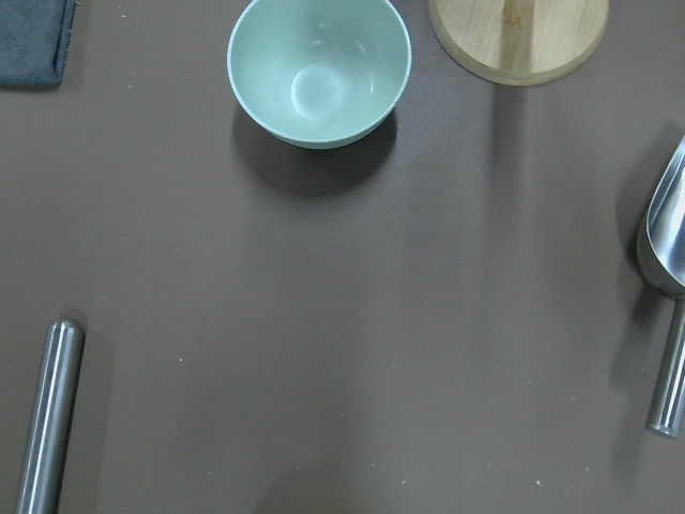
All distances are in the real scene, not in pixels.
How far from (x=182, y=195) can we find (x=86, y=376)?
6.26 inches

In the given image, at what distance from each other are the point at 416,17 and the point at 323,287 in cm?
24.7

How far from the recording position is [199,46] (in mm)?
427

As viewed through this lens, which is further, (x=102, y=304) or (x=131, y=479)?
(x=102, y=304)

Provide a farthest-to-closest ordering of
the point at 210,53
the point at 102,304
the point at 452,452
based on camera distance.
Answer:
the point at 210,53 → the point at 102,304 → the point at 452,452

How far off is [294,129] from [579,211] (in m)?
0.235

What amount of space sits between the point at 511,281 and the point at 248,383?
216 mm

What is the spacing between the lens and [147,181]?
407mm

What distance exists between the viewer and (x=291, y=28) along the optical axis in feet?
1.312

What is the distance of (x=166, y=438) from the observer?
14.62 inches

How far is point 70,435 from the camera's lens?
0.373 metres

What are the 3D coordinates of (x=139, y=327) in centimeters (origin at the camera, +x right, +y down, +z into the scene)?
(-15.9, 5.6, 38.6)

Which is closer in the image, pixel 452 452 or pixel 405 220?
pixel 452 452

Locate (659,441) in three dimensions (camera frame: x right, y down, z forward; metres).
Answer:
(0.231, 0.136, 0.360)

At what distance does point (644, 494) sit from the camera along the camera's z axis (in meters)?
0.354

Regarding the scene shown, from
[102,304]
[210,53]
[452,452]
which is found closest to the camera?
[452,452]

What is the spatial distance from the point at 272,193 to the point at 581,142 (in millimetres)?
255

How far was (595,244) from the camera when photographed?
387 millimetres

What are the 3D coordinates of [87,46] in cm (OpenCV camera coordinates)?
(-22.4, -18.2, 43.1)

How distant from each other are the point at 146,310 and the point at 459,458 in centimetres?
26.4

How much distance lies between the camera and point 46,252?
39.9 centimetres

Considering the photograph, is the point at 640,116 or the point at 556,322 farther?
the point at 640,116

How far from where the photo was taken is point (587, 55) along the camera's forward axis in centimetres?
41.0
